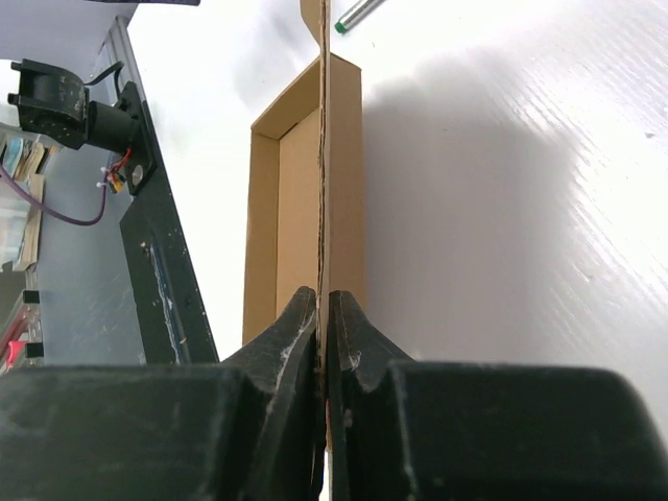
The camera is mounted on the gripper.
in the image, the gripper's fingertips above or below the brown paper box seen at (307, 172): Below
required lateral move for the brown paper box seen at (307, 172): Left
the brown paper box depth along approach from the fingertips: 18 centimeters
